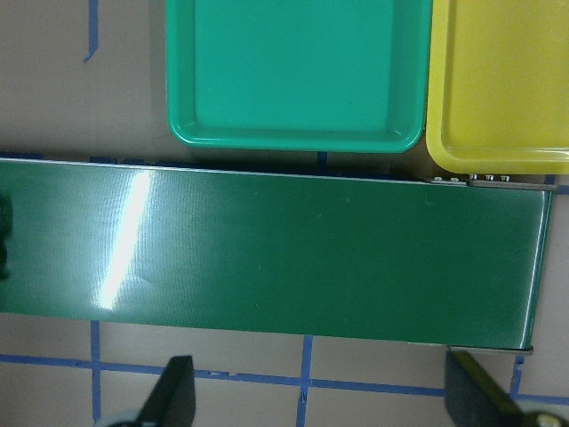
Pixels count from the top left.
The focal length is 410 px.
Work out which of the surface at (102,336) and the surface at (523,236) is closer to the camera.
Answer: The surface at (523,236)
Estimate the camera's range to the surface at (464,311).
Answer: Approx. 382 millimeters
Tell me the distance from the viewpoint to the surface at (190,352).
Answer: Approx. 476 millimeters
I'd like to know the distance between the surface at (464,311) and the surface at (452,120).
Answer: Approx. 188 millimeters
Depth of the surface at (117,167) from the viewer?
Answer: Approx. 376 millimeters
